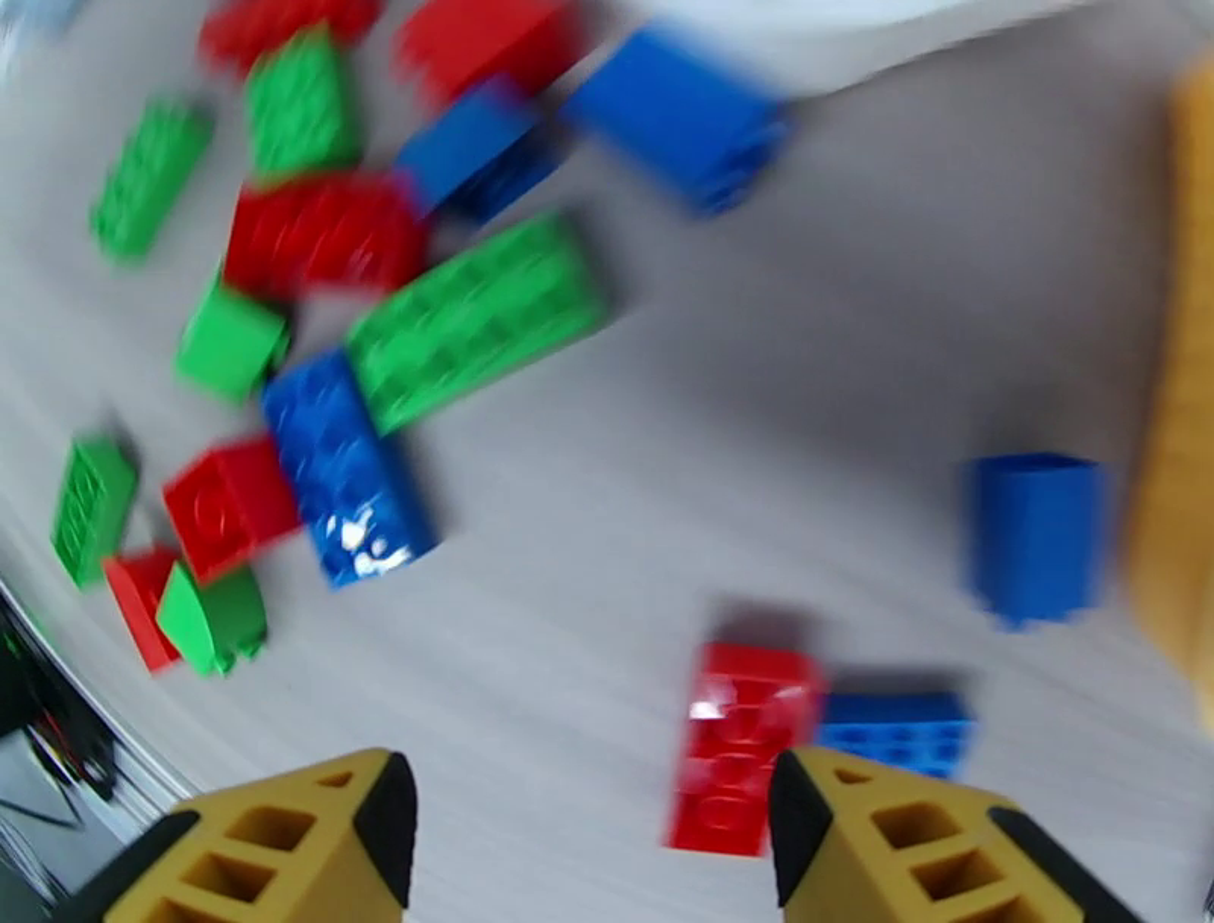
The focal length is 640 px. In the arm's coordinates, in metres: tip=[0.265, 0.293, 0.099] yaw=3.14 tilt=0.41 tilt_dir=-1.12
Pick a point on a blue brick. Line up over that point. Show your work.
Blue brick: pixel (364, 516)
Going straight down, the gripper lands at: (671, 607)
Gap right in the picture ~ -0.081 m
Gap up in the picture ~ 0.027 m
Picture right, in the arm's axes = (cos(yaw), sin(yaw)) = (cos(3.14), sin(3.14)) = (-1.000, 0.002)
Picture up, in the arm's axes = (-sin(yaw), cos(yaw)) = (-0.002, -1.000)
Move = gap right * picture right + gap up * picture up = -0.081 * (-1.000, 0.002) + 0.027 * (-0.002, -1.000) = (0.081, -0.027) m
Goal = tip + move = (0.265, 0.293) + (0.081, -0.027) = (0.346, 0.266) m
Length of the move = sqrt(0.081**2 + (-0.027)**2) = 0.085 m
Already lined up (within 0.02 m)? 0.085 >= 0.02, so no
